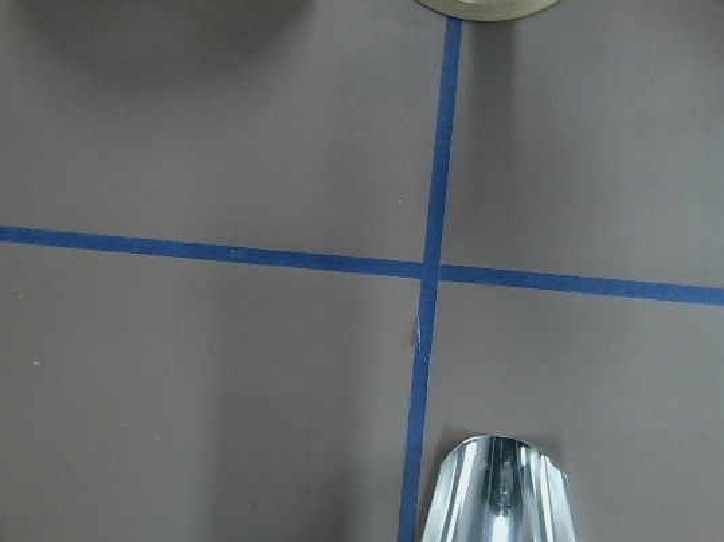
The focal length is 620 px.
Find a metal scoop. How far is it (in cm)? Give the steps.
Location: (499, 539)
Edges: (427, 518), (570, 518)
Size in pixels = 570 - 427 = 143 px
Physical size ≈ 7.9 cm
Depth = focal length × physical size / size in pixels = 620 × 7.9 / 143 = 34.3 cm
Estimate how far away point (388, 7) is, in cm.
38.7
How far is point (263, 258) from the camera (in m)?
0.38
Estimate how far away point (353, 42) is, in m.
0.39
